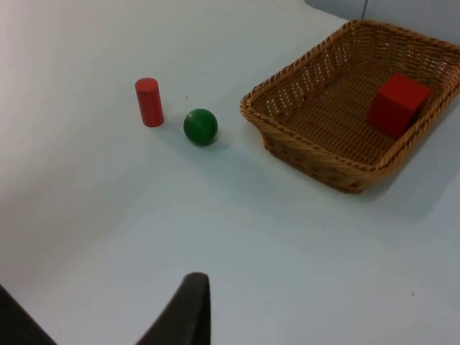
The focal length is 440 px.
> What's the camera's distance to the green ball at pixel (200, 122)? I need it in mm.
Depth: 535 millimetres.
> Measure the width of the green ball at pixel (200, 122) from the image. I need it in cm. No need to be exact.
Approximately 4 centimetres.
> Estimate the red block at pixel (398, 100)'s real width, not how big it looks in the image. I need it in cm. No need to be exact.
5 centimetres
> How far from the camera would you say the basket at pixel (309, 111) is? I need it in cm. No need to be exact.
Close to 59 centimetres.
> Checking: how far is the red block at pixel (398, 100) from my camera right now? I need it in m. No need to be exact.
It's roughly 0.51 metres from the lens.
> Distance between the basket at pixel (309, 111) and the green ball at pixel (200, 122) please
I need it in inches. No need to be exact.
Somewhere around 6 inches.
